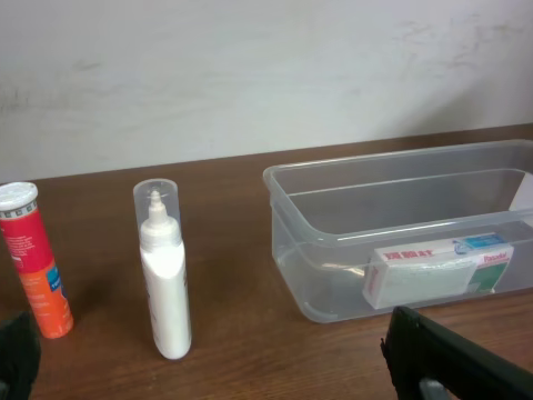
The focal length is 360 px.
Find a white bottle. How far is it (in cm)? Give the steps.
Position in the image: (161, 238)
Edge pixels: (146, 276), (184, 273)
Size in the image = √((184 - 146)² + (276 - 273)²) = 38 px
Physical size ≈ 2.7 cm
Depth = focal length × physical size / size in the image = 360 × 2.7 / 38 = 25.6 cm
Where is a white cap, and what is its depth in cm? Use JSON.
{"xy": [10, 196], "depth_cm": 25.0}
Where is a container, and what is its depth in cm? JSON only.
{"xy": [359, 205], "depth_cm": 40.1}
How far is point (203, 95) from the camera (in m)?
0.593
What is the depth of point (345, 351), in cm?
29.1
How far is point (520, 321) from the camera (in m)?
0.309
